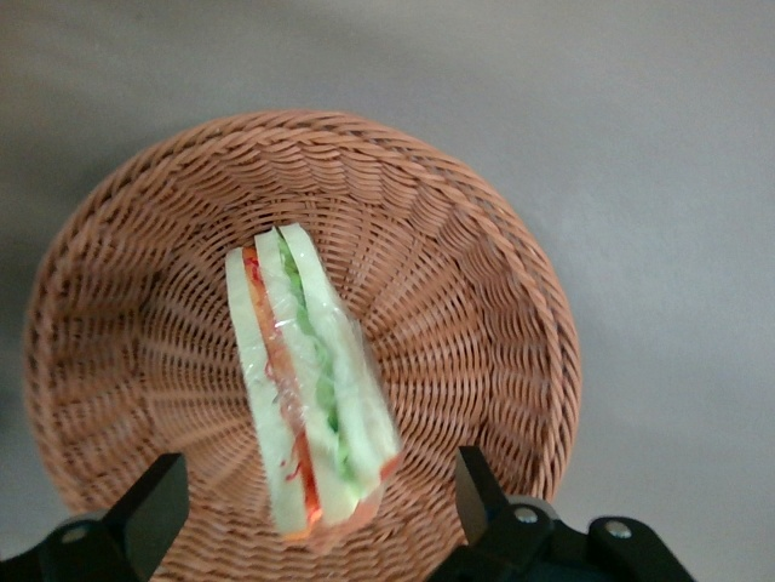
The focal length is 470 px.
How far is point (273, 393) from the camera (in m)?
0.197
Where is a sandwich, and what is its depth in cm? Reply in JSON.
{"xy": [329, 443], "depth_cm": 18.5}
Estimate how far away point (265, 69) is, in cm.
26.6
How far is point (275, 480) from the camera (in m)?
0.185
